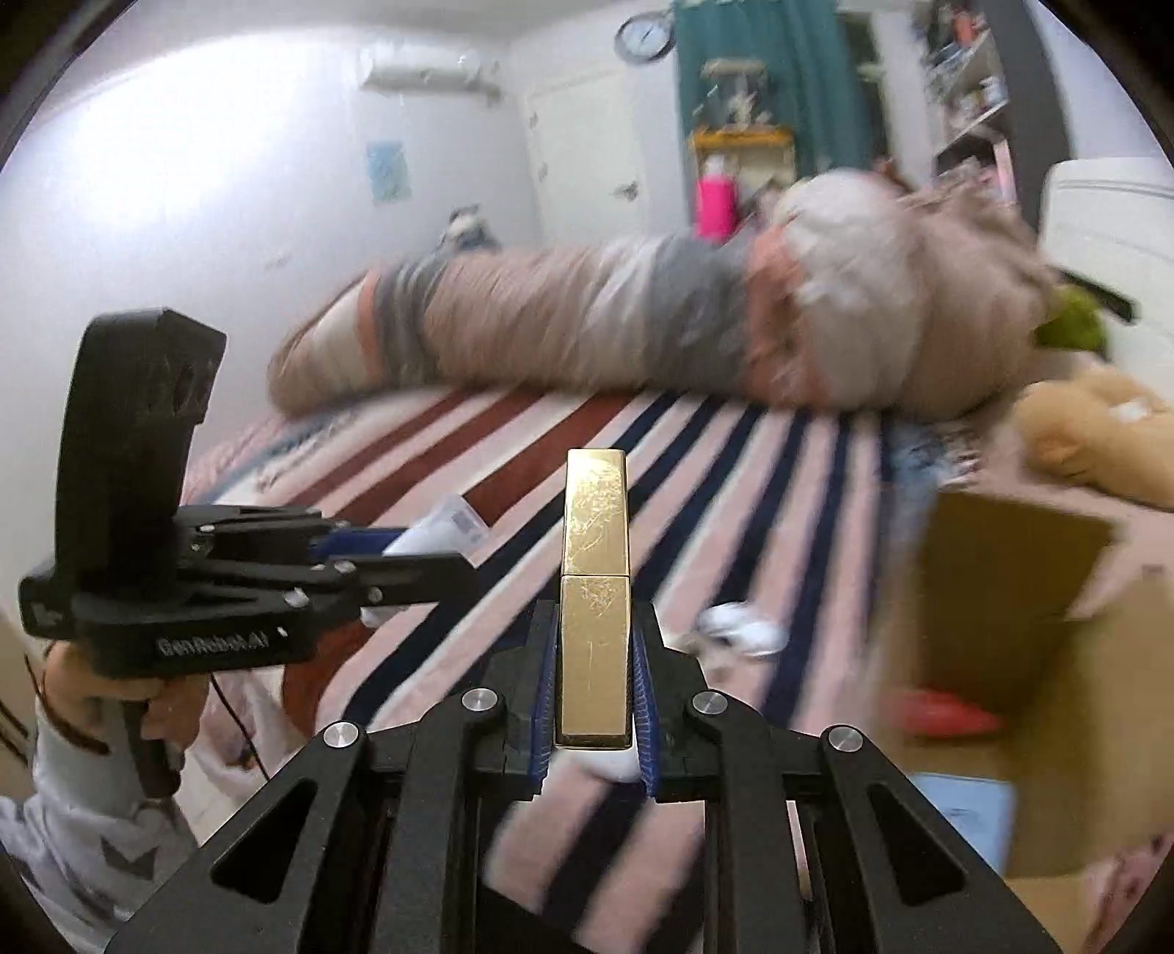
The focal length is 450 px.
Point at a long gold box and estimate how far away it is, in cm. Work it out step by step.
Pixel: (594, 587)
Edges: (559, 599), (631, 599)
Apparent size = 631 - 559 = 72 px
True size ≈ 1.9 cm
Depth = focal length * true size / apparent size = 450 * 1.9 / 72 = 11.9 cm
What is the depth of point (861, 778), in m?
0.054
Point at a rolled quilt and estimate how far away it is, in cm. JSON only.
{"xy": [624, 322], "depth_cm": 62.6}
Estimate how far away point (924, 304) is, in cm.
40.1
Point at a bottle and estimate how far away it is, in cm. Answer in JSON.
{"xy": [447, 524], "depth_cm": 18.0}
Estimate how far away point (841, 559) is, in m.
0.366
